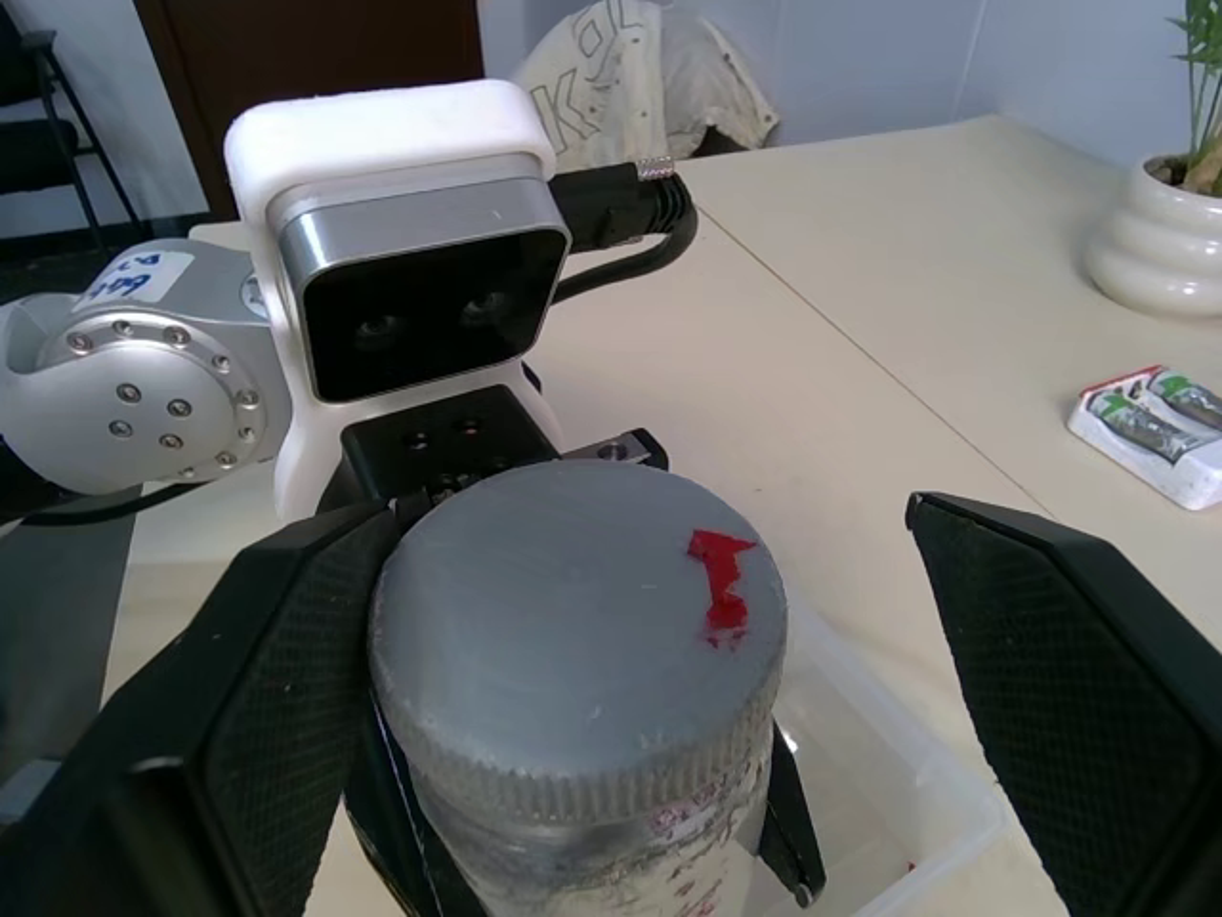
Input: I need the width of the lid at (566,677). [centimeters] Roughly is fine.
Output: 5
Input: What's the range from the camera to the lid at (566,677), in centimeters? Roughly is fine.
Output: 8
